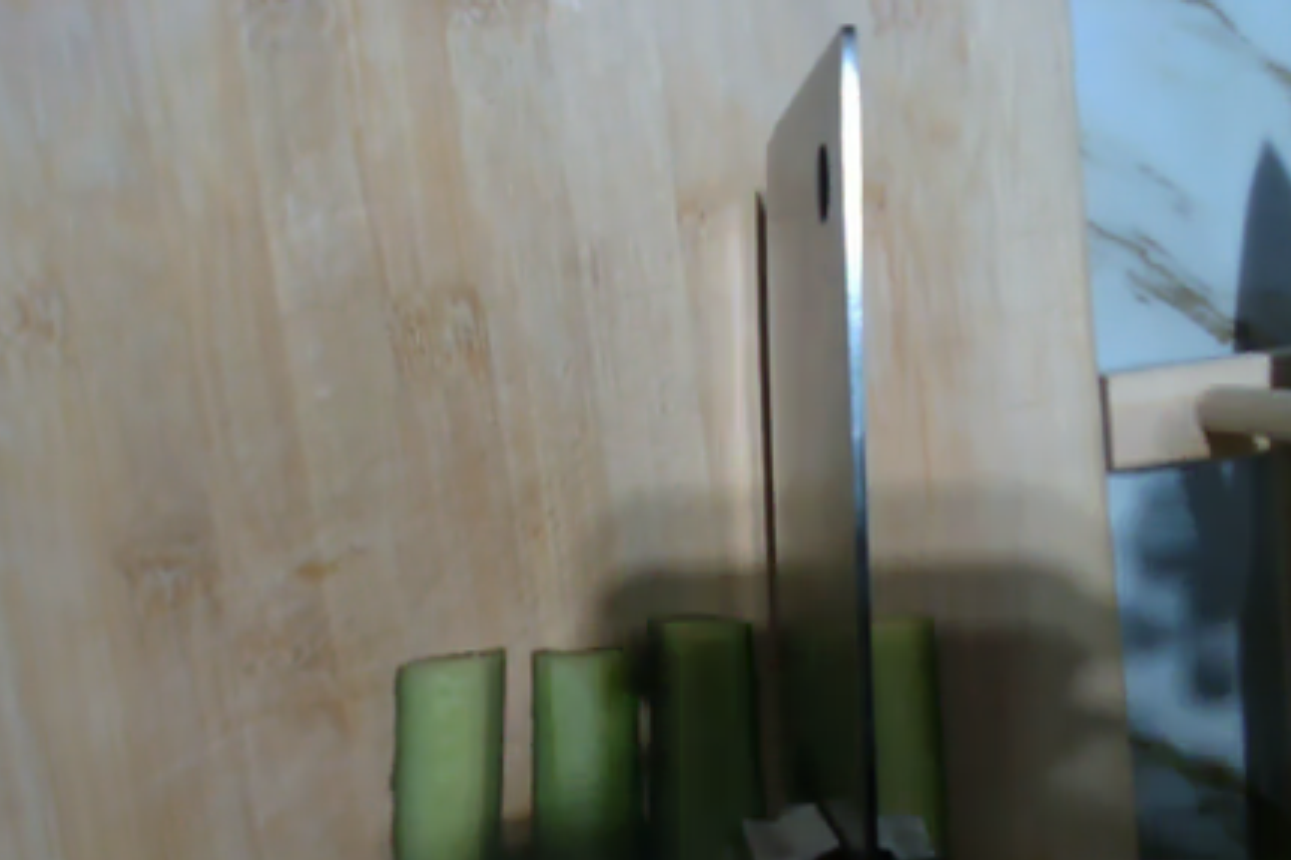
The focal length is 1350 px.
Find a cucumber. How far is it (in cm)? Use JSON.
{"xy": [444, 780], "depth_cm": 26.6}
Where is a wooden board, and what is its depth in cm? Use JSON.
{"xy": [313, 250], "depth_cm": 26.4}
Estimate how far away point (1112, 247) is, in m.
0.283
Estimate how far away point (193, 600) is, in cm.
27.2
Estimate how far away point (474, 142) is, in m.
0.262
